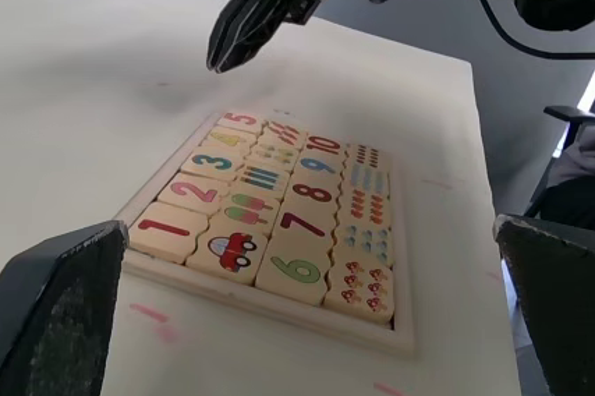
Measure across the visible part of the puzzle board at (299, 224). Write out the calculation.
Real size ≈ 13.1 cm
Endpoints: (150, 180), (406, 257)
Apparent size = √((406 − 150)² + (257 − 180)²) = 267 px
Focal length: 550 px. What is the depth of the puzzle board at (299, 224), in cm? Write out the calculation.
Distance from the camera = focal length × real size ÷ apparent size = 550 × 13.1 ÷ 267 = 27.0 cm
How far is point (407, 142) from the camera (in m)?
0.425
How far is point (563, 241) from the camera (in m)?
0.083
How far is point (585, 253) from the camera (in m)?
0.078
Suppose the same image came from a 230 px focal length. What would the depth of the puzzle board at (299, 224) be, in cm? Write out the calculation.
Distance from the camera = focal length × real size ÷ apparent size = 230 × 13.1 ÷ 267 = 11.3 cm
